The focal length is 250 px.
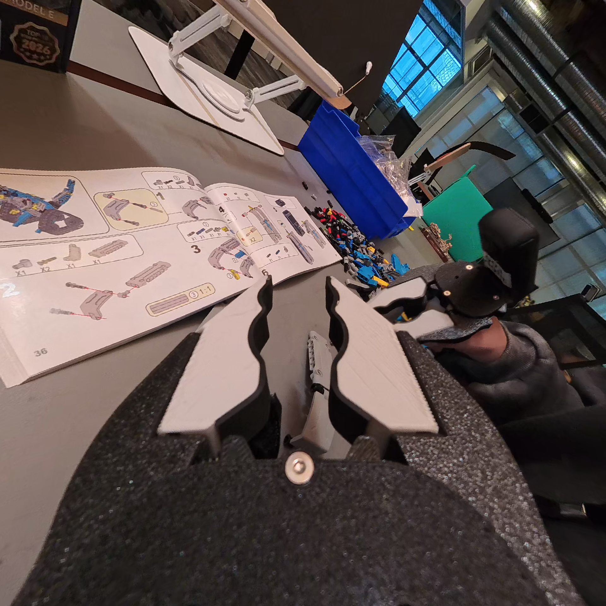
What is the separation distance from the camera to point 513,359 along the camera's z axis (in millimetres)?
294

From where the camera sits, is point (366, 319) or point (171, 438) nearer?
point (171, 438)

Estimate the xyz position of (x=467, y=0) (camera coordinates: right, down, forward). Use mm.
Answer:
(2430, -4452, 3746)

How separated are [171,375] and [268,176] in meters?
0.384

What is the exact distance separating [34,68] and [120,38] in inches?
6.93

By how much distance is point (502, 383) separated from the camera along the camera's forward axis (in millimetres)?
310

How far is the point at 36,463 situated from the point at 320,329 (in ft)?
0.726

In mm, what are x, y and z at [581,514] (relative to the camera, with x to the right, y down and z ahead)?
(257, 195, 234)

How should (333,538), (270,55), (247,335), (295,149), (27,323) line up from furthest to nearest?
(270,55)
(295,149)
(27,323)
(247,335)
(333,538)

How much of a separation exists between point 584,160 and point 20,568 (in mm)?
7051

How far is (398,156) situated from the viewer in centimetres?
336.2

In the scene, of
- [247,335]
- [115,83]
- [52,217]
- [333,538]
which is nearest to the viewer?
[333,538]

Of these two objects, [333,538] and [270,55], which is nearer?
[333,538]

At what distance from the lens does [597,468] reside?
0.747ft

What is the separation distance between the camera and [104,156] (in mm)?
210

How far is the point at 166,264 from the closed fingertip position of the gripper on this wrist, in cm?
10.2

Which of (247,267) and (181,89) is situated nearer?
(247,267)

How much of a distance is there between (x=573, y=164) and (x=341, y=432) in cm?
728.4

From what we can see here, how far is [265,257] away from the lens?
0.265 meters

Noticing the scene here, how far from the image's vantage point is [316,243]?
0.377m

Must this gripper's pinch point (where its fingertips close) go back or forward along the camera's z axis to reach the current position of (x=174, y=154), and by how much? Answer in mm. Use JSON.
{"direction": "forward", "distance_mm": 118}

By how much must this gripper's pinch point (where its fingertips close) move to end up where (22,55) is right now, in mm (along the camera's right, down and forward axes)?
(-219, -179, 46)

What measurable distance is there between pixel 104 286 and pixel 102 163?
12.2 cm

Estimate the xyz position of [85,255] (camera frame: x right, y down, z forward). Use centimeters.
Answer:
(-13.2, -2.9, 15.5)

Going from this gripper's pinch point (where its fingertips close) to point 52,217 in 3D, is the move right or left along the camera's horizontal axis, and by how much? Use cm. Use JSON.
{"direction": "left", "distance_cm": 15.2}

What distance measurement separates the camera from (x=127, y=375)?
0.142 m

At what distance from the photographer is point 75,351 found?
13.0cm
